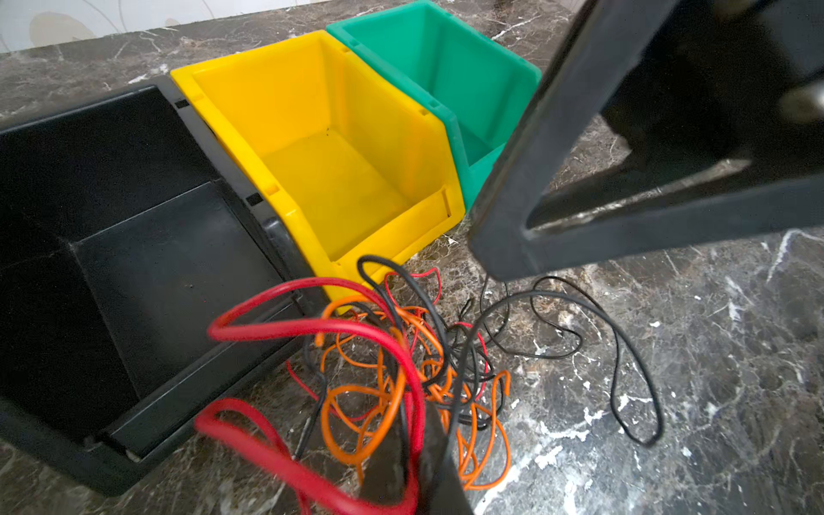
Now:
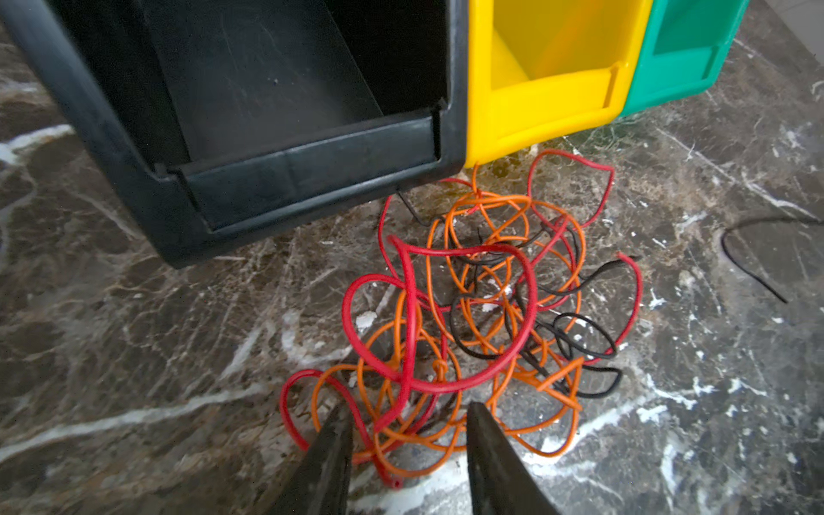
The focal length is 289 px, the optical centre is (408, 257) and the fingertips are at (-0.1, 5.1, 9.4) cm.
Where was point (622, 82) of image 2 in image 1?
[454, 194]
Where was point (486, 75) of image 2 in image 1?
[323, 256]
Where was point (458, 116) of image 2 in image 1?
[311, 295]
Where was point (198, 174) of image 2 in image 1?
[122, 426]
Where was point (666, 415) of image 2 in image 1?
[563, 454]
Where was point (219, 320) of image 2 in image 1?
[168, 511]
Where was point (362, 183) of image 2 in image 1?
[251, 370]
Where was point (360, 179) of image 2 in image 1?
[250, 367]
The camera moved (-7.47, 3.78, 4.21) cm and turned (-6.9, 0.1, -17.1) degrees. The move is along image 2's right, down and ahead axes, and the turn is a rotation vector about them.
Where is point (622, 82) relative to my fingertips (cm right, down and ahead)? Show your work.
Match in image 1: (454, 194)
Lens distortion: small
With the camera's turn undone = (454, 194) rotated by (6.9, -0.1, 17.1) degrees = (477, 174)
Parallax in x = 477 − 622 = -145 px
Pixels from centre = 477 − 408 = 69 px
Depth = (focal length × move right − pixels from centre × move ahead) ÷ parallax = (289 × (-7.47) − 69 × 4.21) ÷ (-145) = (-2158.83 − 290.49) ÷ (-145) = -2449.32 ÷ (-145) = 16.9 cm
Right of the camera ≈ 12.6 cm
Down from the camera ≈ -9.6 cm
Offset = (right, down, depth) − fingertips = (12.6, -9.6, 16.9) − (-0.1, 5.1, 9.4) = (12.7, -14.7, 7.5) cm
Is that point where the fingertips would close? no
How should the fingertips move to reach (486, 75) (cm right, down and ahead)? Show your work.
Match in image 1: (323, 256)
Lens distortion: small
With the camera's turn undone = (323, 256) rotated by (6.9, -0.1, 17.1) degrees = (331, 196)
Parallax in x = 331 − 486 = -155 px
Pixels from centre = 331 − 408 = -77 px
Depth = (focal length × move right − pixels from centre × move ahead) ÷ parallax = (289 × (-7.47) − (-77) × 4.21) ÷ (-155) = (-2158.83 − (-324.17)) ÷ (-155) = -1834.66 ÷ (-155) = 11.8 cm
Right of the camera ≈ 3.2 cm
Down from the camera ≈ -6.9 cm
Offset = (right, down, depth) − fingertips = (3.2, -6.9, 11.8) − (-0.1, 5.1, 9.4) = (3.3, -12.0, 2.4) cm
Is that point where the fingertips would close? no
